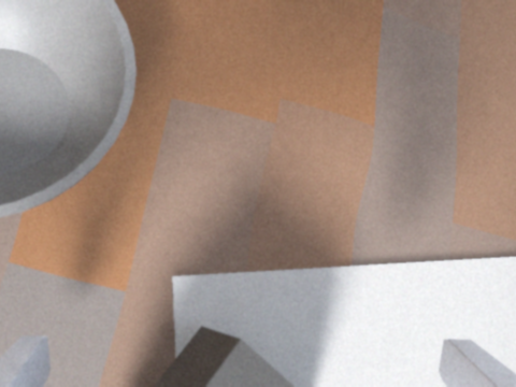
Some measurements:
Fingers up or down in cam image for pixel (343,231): Up
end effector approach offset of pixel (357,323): 3.9 centimetres
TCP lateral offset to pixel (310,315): Right by 2.7 centimetres
